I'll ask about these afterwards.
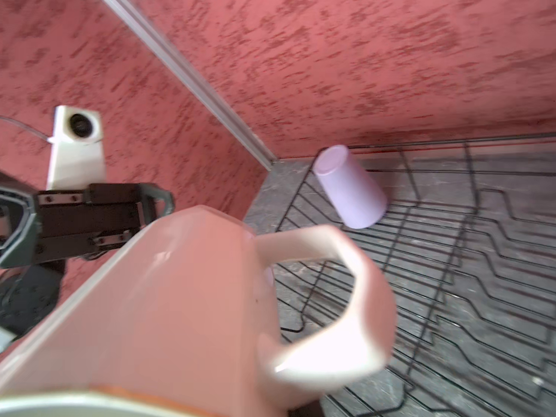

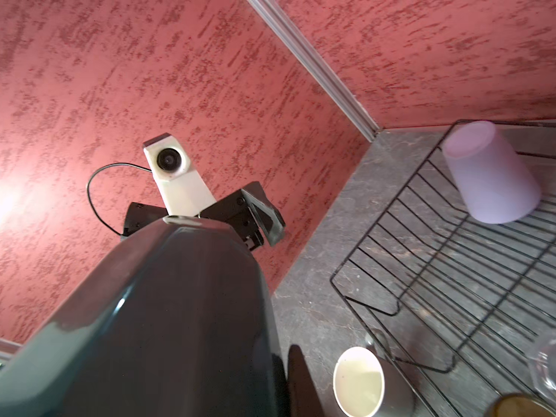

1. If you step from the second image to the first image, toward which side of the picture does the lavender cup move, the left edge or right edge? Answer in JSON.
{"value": "left edge"}
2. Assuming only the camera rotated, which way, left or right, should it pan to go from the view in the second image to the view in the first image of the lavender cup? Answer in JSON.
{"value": "right"}
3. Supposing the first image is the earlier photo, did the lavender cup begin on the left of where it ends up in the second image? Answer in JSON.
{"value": "yes"}
